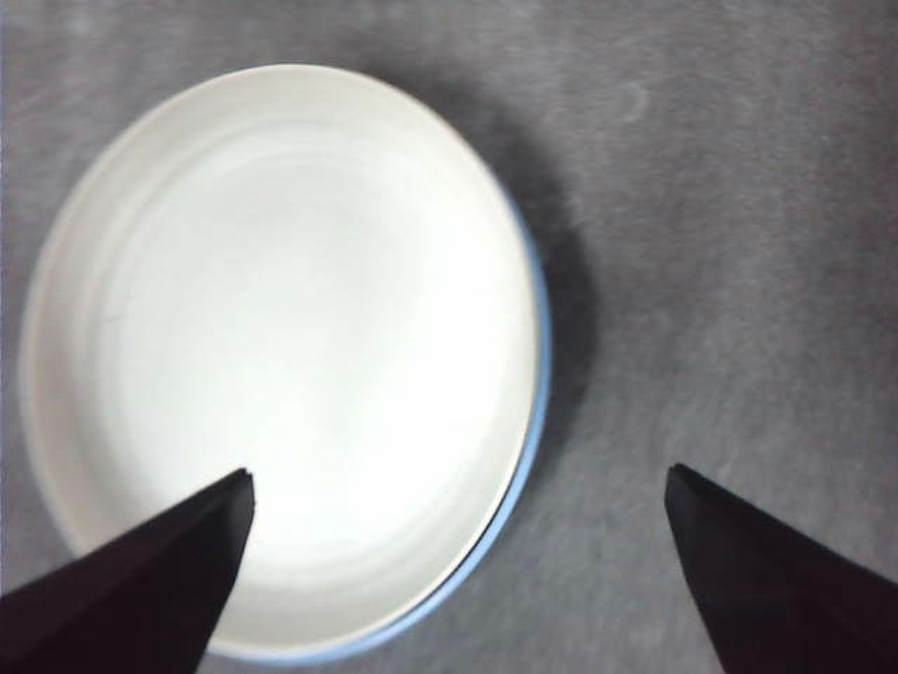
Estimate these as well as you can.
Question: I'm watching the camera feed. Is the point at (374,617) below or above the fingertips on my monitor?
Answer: below

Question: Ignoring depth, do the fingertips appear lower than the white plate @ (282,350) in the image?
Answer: yes

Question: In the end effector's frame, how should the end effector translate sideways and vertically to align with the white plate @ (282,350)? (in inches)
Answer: 2.8 to the left; 1.0 down

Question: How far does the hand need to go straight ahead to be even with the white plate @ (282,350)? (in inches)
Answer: 5.1

